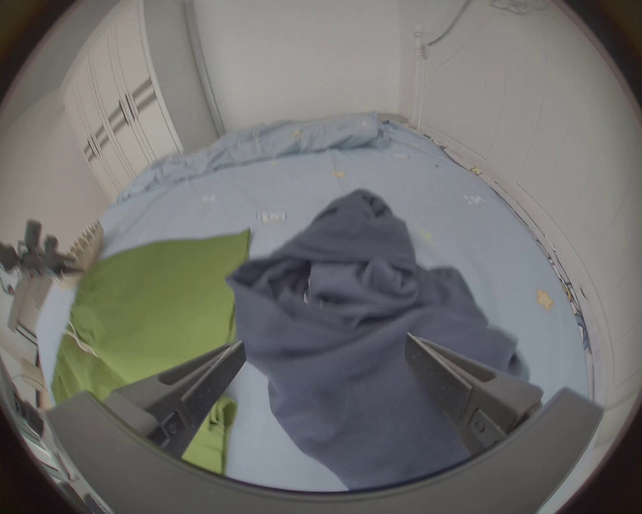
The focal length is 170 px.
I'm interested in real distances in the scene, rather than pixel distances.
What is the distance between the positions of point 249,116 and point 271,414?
1809 millimetres

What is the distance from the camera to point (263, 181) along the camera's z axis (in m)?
0.391

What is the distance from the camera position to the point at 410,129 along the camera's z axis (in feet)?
2.073

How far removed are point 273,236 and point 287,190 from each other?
143 mm

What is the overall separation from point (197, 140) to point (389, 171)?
150.6cm

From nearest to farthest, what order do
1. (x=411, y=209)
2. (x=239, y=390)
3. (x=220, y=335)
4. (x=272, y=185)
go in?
1. (x=239, y=390)
2. (x=220, y=335)
3. (x=411, y=209)
4. (x=272, y=185)

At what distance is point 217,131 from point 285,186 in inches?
62.66

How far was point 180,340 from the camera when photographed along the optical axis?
15.0cm

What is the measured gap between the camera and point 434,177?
344 mm

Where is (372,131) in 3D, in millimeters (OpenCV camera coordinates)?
(167, -398, 463)

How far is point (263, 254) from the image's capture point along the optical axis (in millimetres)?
234

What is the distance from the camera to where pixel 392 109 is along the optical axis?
3.541 feet

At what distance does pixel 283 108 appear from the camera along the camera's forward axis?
1.134 m

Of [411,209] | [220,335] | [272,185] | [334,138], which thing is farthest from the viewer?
[334,138]

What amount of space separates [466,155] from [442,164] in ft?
0.589

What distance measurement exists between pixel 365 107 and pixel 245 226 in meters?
1.490

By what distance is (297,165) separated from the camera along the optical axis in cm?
43.7

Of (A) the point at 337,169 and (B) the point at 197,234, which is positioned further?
(A) the point at 337,169

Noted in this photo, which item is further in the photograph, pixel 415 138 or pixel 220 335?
pixel 415 138

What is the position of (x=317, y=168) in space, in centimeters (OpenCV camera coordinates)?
(-0.8, -22.5, 40.9)

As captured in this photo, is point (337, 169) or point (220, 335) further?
point (337, 169)

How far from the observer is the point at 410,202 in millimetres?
283

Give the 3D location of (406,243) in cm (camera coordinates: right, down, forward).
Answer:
(9.2, -1.5, 17.4)
